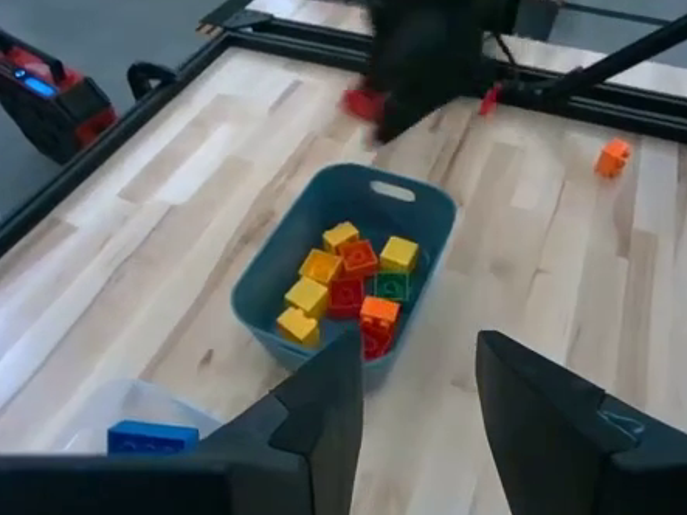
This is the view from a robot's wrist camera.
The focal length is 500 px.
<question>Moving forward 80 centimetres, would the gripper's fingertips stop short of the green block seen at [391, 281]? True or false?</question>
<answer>False</answer>
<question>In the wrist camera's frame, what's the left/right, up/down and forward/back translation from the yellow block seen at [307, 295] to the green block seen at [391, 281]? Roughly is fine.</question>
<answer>8 centimetres to the right, 1 centimetre up, 2 centimetres forward</answer>
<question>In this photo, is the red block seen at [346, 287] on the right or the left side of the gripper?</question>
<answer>Left</answer>
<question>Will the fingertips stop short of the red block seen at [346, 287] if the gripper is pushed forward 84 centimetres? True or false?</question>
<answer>False</answer>
